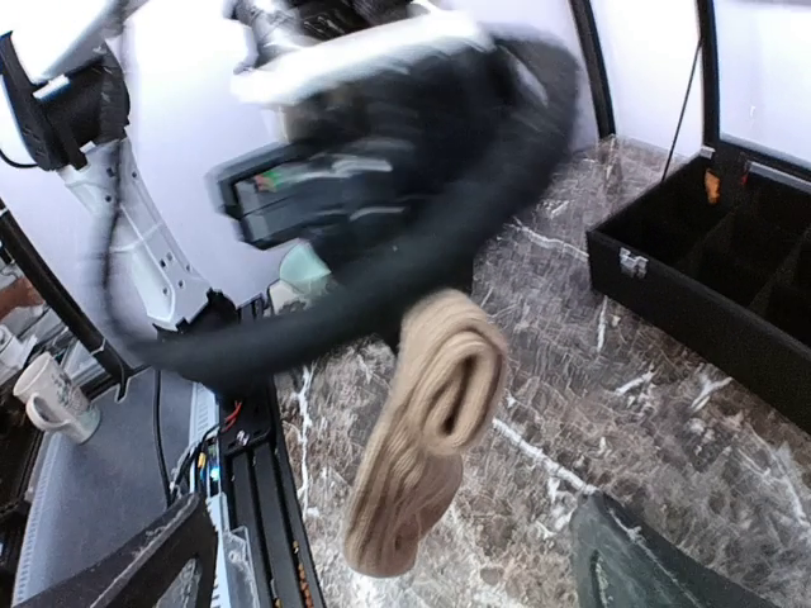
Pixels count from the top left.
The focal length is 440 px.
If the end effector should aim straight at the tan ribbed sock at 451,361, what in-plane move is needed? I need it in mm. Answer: right by 13mm; up by 32mm
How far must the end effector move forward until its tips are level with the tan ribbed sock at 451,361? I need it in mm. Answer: approx. 22mm
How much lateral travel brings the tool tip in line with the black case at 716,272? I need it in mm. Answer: right by 318mm
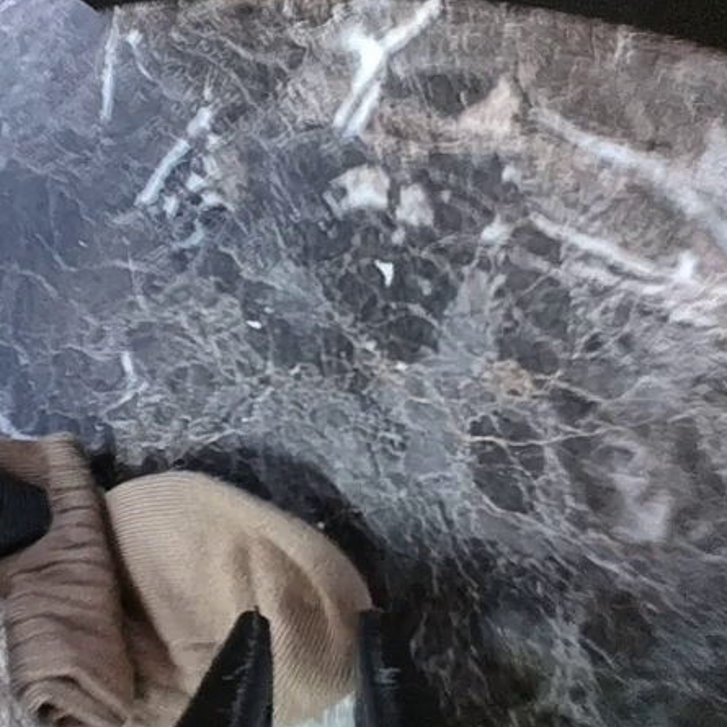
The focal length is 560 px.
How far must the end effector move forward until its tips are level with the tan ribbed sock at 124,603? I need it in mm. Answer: approx. 25mm
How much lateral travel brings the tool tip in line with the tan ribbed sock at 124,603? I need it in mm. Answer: left by 48mm
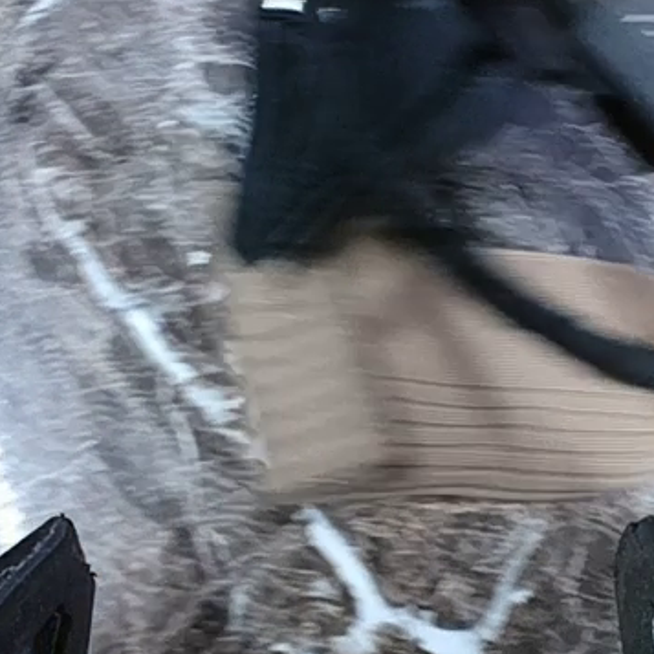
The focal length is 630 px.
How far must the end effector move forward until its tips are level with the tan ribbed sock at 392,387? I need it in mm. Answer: approx. 68mm
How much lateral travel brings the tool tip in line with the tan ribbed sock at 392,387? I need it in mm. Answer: right by 10mm
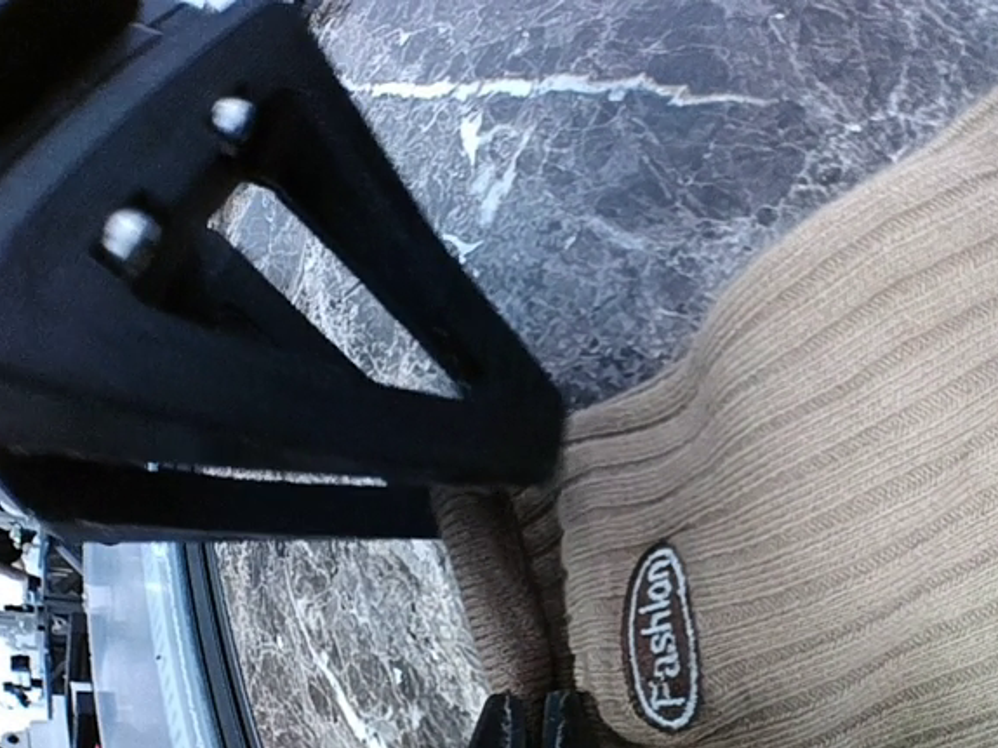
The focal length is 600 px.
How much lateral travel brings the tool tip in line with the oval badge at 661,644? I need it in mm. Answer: right by 18mm
